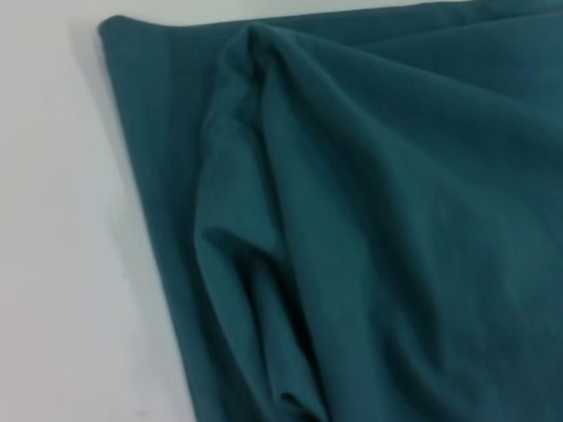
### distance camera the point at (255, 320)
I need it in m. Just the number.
0.195

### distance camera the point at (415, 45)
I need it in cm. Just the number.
26.8

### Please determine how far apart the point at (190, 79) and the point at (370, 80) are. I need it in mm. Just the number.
75

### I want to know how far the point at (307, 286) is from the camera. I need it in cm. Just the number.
19.5

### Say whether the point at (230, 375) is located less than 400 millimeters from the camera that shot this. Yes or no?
Yes.

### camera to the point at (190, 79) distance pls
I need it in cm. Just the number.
23.2

